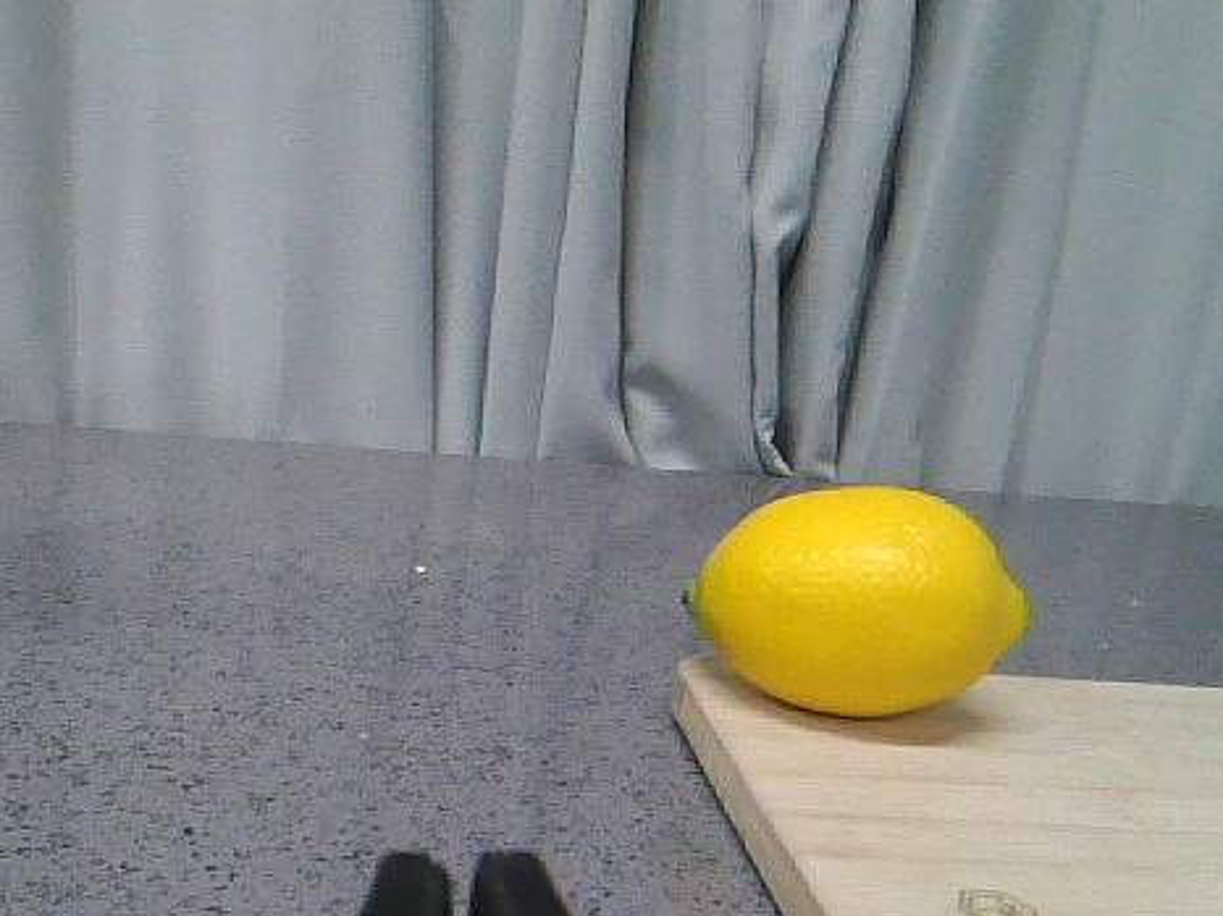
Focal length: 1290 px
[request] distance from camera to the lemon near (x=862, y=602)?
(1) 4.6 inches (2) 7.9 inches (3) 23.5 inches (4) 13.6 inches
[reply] (4) 13.6 inches
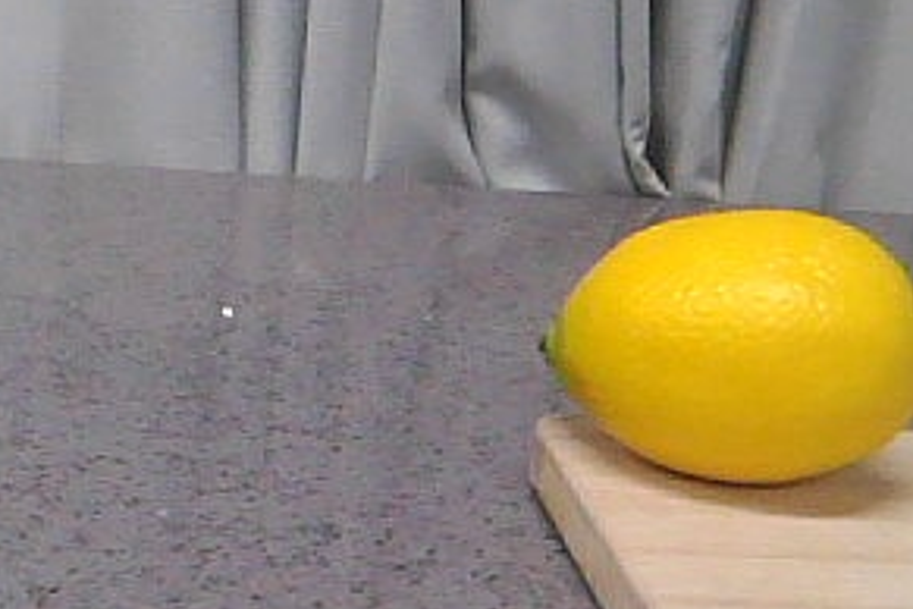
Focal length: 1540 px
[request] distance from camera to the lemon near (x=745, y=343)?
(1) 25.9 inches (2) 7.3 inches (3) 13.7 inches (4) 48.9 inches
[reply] (3) 13.7 inches
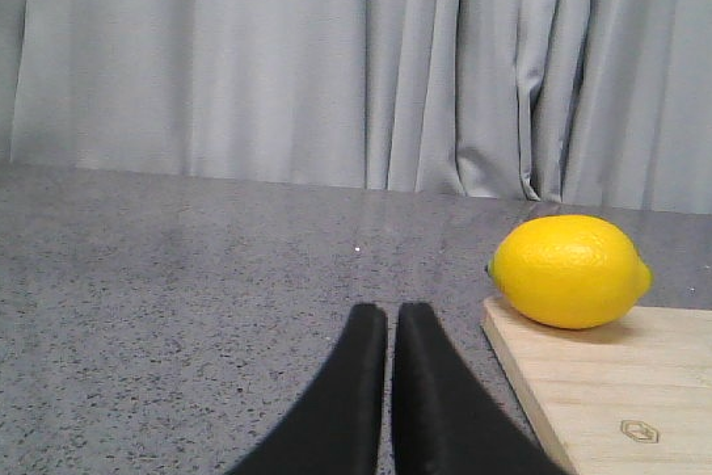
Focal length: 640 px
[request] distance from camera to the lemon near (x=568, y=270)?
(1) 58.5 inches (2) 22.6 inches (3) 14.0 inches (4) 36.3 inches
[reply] (3) 14.0 inches
